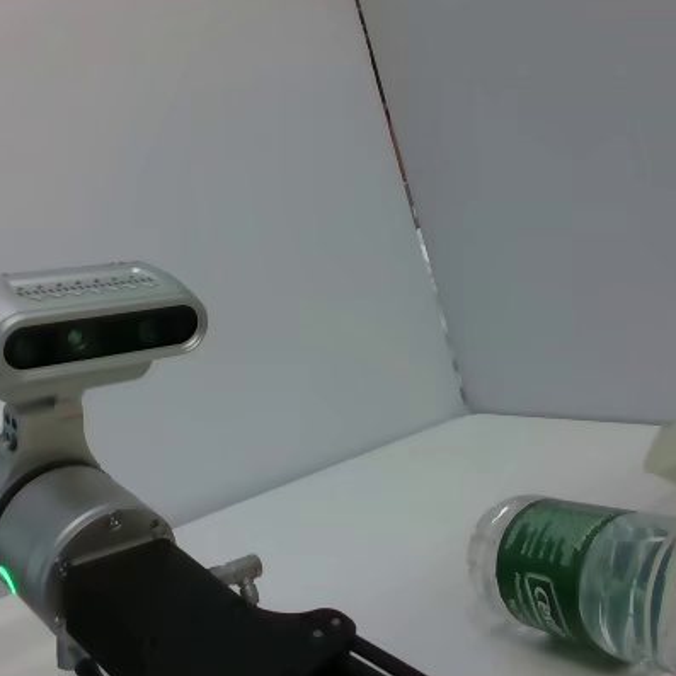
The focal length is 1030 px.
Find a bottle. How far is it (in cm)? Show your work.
Position in the image: (664, 593)
Opposite edges: (648, 664), (670, 517)
Apparent size = √((670 − 648)² + (664 − 517)²) = 149 px
Physical size ≈ 5.8 cm
Distance from the camera = focal length × physical size ÷ apparent size = 1030 × 5.8 ÷ 149 = 40.1 cm
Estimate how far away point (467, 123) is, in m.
0.867
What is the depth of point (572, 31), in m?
0.729
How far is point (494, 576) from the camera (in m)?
0.468
